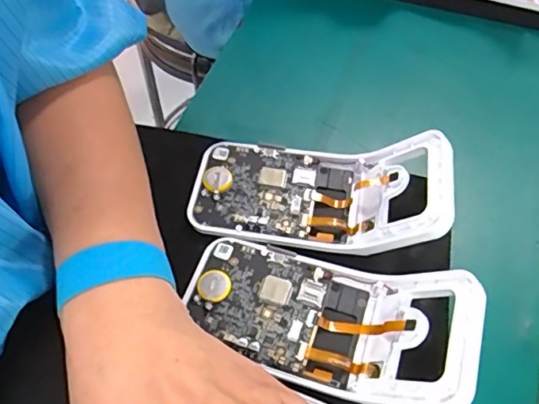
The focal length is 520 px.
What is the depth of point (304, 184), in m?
0.34
